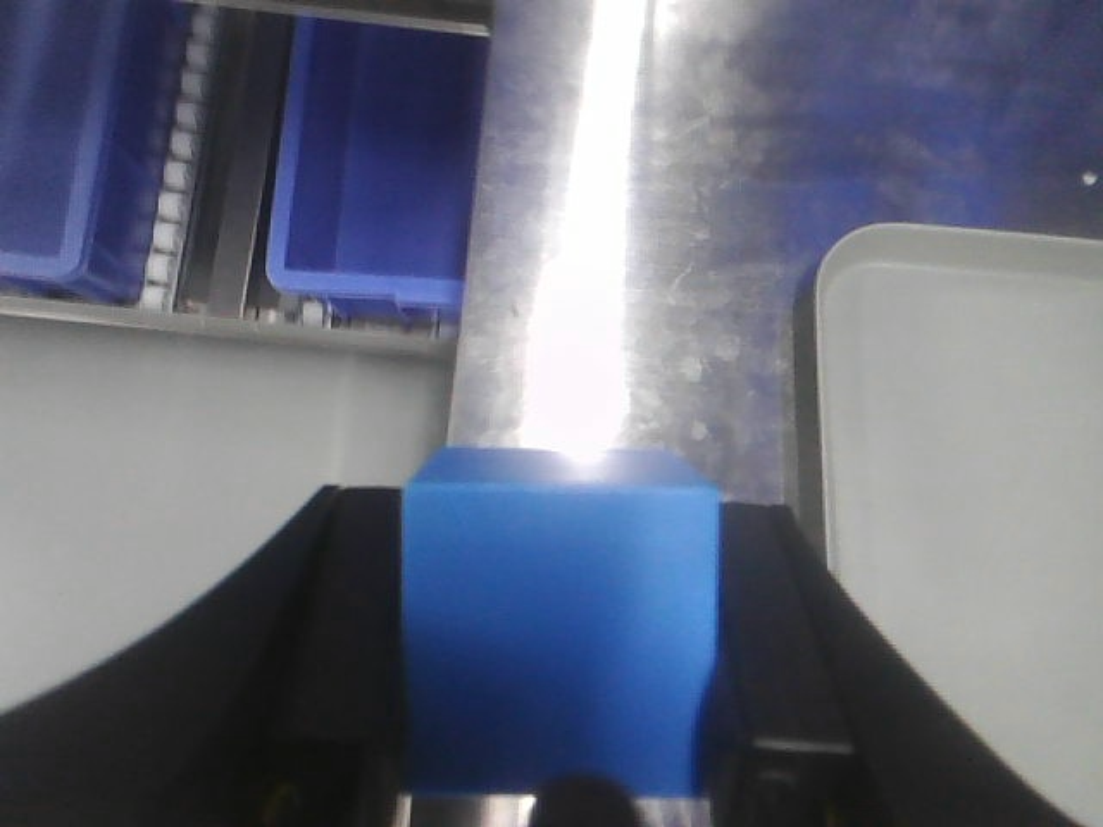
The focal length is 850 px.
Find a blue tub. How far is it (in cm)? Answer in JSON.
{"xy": [385, 102], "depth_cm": 98.0}
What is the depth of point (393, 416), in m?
1.01
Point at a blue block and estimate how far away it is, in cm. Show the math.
Location: (560, 578)
Endpoints: (404, 620), (716, 623)
Span in the image = √((716 − 404)² + (623 − 620)²) = 312 px
True span ≈ 3.4 cm
Distance from the camera = focal length × true span / span in the image = 850 × 3.4 / 312 = 9.3 cm
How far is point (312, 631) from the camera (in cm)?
8.8
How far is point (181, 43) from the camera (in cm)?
97.8
